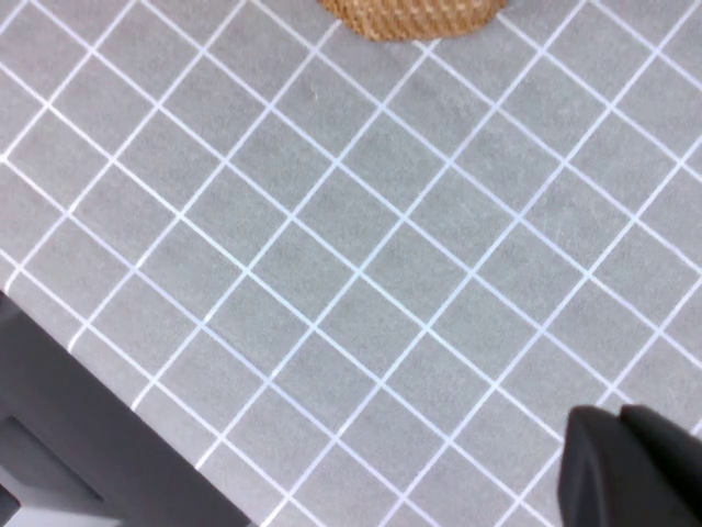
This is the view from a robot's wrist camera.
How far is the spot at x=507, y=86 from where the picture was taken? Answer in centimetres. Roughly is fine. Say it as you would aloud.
thirty-nine centimetres
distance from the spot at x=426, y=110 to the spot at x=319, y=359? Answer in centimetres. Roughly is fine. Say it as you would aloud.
sixteen centimetres
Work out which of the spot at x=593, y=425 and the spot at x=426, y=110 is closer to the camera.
the spot at x=593, y=425
